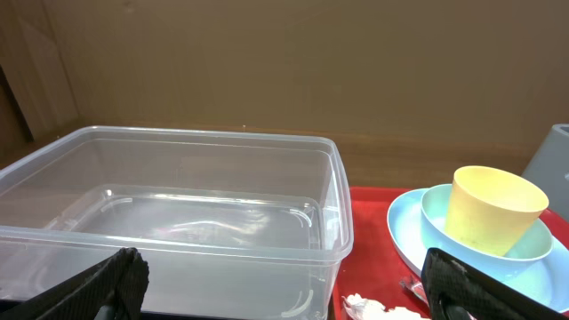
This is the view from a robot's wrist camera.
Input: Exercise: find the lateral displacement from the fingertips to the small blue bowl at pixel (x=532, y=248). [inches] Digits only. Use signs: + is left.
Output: -9.5
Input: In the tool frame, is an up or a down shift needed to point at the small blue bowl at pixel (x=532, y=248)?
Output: down
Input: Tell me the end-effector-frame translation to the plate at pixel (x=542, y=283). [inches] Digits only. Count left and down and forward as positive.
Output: [-10.1, 6.3, 5.2]
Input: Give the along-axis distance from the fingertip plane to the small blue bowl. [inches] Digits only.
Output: 5.6
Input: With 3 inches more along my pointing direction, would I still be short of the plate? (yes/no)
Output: yes
